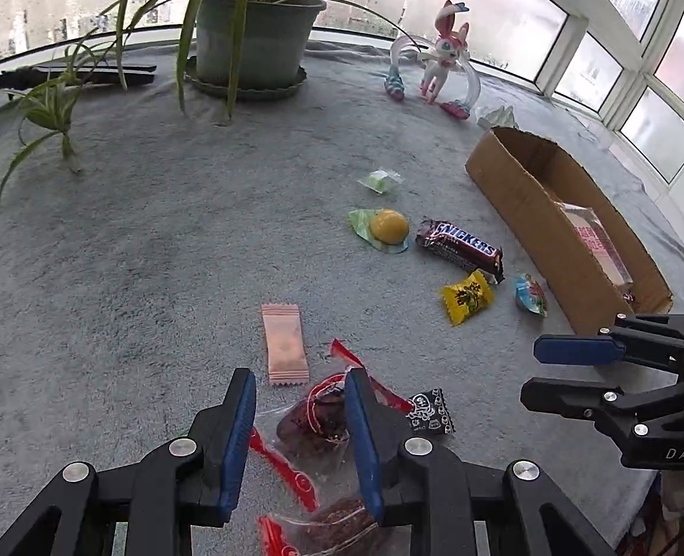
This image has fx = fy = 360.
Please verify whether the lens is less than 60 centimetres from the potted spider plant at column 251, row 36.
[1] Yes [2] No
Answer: 1
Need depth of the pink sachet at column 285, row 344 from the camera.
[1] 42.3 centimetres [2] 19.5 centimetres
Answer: 2
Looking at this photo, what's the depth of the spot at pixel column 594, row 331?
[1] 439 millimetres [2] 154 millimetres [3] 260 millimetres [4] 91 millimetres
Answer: 3
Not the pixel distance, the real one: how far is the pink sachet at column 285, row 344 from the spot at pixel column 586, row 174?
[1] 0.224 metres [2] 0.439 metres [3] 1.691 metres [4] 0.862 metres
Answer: 2
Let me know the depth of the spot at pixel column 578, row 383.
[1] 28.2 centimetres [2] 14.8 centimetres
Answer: 2
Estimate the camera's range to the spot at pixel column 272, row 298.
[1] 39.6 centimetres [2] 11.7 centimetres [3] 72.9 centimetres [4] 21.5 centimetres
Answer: 4
